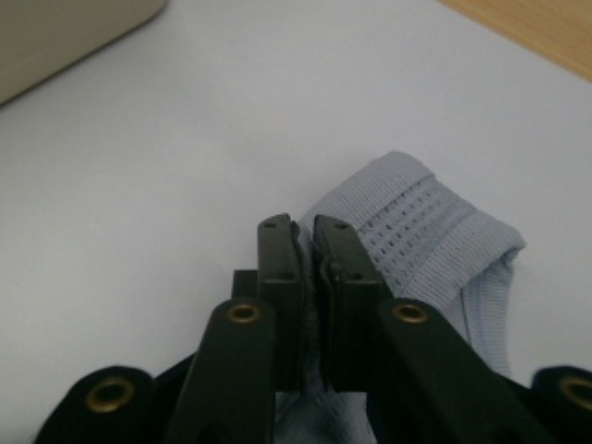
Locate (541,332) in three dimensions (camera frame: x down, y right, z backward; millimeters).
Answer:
(35, 78, -134)

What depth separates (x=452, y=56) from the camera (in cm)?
18.8

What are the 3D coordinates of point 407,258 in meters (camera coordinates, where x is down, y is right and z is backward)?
(0.010, 0.030, -0.112)

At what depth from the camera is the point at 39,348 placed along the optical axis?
0.380ft

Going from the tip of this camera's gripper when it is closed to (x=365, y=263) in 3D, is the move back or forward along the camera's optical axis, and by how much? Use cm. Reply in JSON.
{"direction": "back", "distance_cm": 2.8}

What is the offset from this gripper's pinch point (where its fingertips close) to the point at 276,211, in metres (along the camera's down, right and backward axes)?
(-0.010, -0.008, -0.031)

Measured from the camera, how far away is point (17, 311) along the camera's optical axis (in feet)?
0.392

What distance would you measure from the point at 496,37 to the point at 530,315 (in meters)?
0.133

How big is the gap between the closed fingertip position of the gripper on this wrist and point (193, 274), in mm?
41

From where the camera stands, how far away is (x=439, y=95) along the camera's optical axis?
0.176m

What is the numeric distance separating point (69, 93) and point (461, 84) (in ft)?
0.546

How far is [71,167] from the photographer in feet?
0.471

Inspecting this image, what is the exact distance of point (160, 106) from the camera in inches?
6.30

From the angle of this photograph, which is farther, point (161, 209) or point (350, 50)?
point (350, 50)

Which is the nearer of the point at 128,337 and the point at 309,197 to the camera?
the point at 128,337

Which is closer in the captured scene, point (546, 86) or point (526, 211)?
point (526, 211)

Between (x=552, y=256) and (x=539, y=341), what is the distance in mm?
32

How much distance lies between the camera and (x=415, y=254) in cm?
11.2

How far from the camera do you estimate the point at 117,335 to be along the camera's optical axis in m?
0.120

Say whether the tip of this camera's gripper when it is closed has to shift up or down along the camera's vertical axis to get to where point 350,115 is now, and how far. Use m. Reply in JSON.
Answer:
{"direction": "up", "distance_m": 0.050}

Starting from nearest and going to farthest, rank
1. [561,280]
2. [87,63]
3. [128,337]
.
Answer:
[128,337] < [561,280] < [87,63]

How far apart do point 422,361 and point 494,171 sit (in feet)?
0.405

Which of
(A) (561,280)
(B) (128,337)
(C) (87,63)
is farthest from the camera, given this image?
(C) (87,63)

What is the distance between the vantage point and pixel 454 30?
0.196 meters

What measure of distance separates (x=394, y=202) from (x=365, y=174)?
0.045 ft

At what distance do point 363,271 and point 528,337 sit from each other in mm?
81

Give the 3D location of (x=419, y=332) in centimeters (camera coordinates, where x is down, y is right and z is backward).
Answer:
(1.8, 2.0, -6.7)
